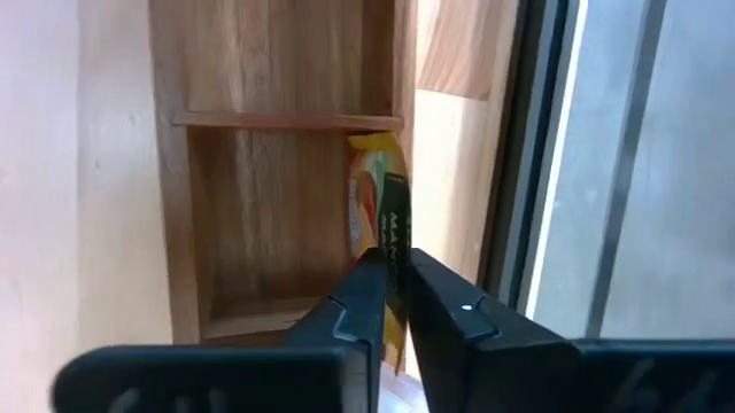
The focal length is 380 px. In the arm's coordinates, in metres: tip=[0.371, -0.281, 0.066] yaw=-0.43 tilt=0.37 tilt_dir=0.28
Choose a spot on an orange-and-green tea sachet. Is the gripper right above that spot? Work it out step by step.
Orange-and-green tea sachet: at (379, 201)
Going straight down, the gripper lands at: (350, 227)
Gap right in the image ≈ -0.007 m, after correcting for the viewing angle (in raw pixels, the point is right of the landing spot)
Gap up in the image ≈ 0.020 m
Image right, in the arm's axes = (cos(yaw), sin(yaw)) = (cos(-0.43), sin(-0.43)) = (0.909, -0.417)
Image up, in the arm's axes = (-sin(yaw), cos(yaw)) = (0.417, 0.909)
Move = gap right · image right + gap up · image up = -0.007 · (0.909, -0.417) + 0.020 · (0.417, 0.909) = (0.002, 0.021) m
Target = tip + move = (0.371, -0.281) + (0.002, 0.021) = (0.373, -0.260) m
Distance to move = √(0.002² + 0.021²) = 0.021 m
Lined up (within 0.02 m)? 0.021 ≥ 0.02, so no
